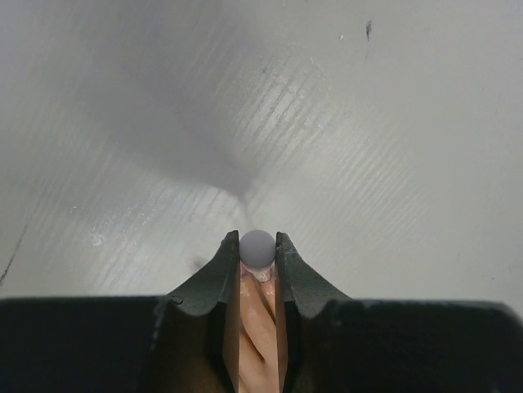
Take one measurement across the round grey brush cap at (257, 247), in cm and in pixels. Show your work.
Physical size ≈ 1.7 cm
Edge pixels: (257, 229), (257, 269)
Size in pixels = 269 - 229 = 40 px
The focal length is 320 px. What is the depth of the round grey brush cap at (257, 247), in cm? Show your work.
Depth = focal length × physical size / size in pixels = 320 × 1.7 / 40 = 13.6 cm
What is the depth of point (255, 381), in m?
0.205
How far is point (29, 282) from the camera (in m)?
0.171
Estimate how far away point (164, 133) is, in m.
0.147
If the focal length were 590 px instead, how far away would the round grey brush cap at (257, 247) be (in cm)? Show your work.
Depth = focal length × physical size / size in pixels = 590 × 1.7 / 40 = 25.1 cm
